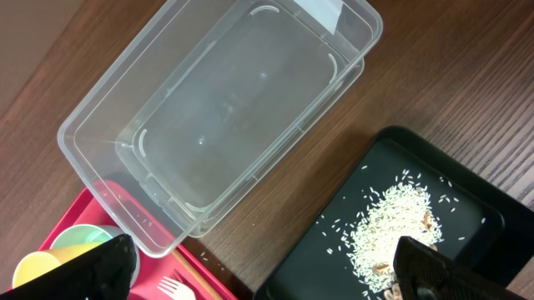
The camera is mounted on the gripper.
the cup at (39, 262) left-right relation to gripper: left
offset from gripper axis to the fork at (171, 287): left 12.6 cm, down 24.6 cm
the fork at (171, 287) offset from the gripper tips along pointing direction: 17.8 cm
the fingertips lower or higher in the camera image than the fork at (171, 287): higher
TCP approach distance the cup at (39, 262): 14.9 cm
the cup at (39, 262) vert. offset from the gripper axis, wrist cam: down 17.1 cm
